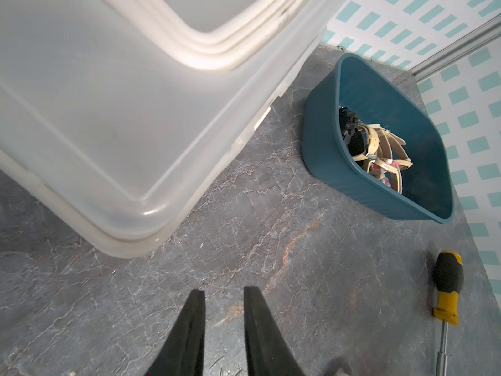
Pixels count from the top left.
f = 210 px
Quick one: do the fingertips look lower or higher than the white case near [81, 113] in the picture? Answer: lower
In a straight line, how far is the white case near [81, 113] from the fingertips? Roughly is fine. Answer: approximately 0.09 m
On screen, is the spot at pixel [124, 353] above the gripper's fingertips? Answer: no
